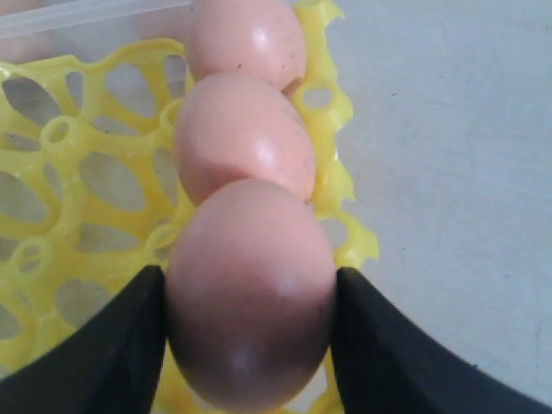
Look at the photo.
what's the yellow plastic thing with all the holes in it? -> an egg tray
To point the jaws dead-on at the brown egg @ (249, 281), how much should they move horizontally and vertically in the gripper's frame? Give it in centimetres. -> 0.0 cm left, 2.0 cm up
How far does the camera sit from the brown egg @ (249, 281)? Give it in centimetres. -> roughly 9.2 cm
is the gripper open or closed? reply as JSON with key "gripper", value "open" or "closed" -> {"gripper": "open"}
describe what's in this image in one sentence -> A wrist camera view of a gripper with dark fingers around a brown egg, with more eggs in a mostly empty yellow plastic tray on a pale surface.
